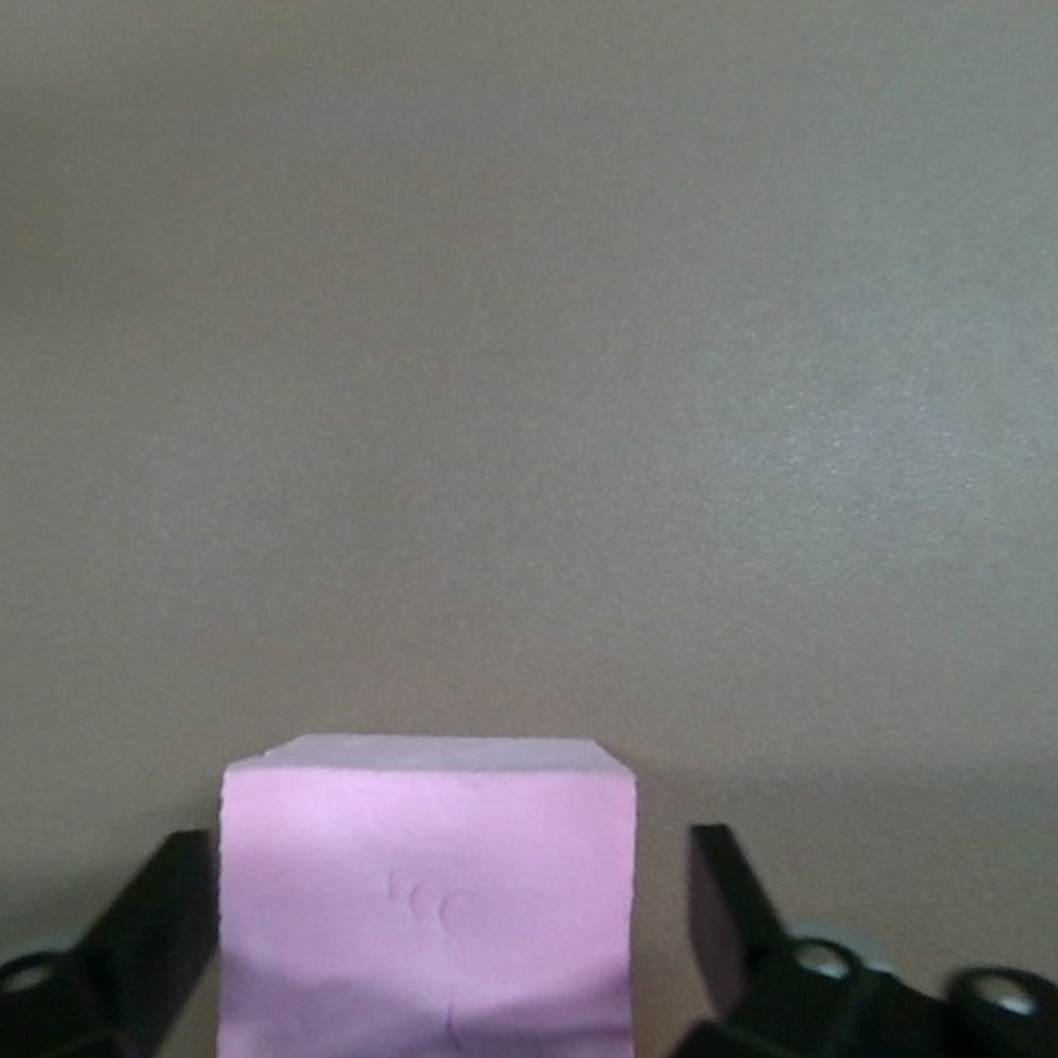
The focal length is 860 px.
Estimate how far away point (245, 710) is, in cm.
19.2
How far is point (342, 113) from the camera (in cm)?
21.4
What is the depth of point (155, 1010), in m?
0.123
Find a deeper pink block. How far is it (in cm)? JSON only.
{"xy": [430, 891], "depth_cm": 12.8}
